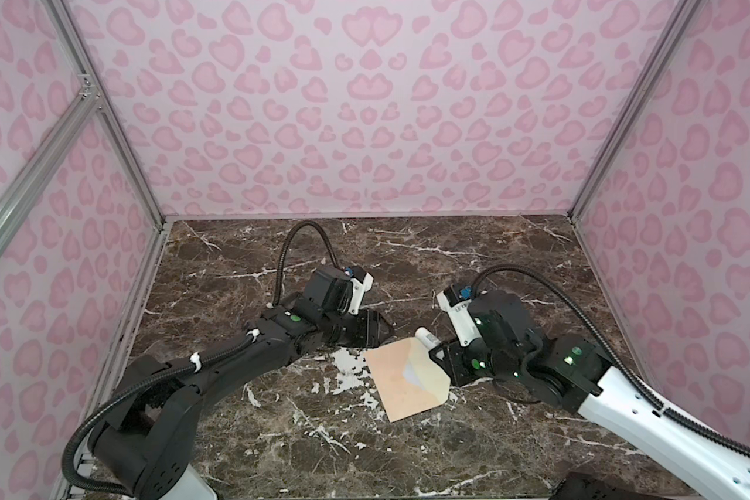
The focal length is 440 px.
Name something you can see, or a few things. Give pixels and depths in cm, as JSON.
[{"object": "aluminium frame diagonal bar", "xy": [70, 124], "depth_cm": 85.4}]
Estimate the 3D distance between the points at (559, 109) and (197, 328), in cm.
98.6
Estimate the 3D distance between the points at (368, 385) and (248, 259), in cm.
45.3
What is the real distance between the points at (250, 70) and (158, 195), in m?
0.477
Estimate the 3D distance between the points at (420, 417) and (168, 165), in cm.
86.8
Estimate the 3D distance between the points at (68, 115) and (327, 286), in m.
0.646
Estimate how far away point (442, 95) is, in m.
1.000
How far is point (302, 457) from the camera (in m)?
0.829
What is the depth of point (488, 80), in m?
0.973
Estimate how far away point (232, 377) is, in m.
0.531
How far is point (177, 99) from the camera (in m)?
1.003
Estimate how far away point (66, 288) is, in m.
0.896
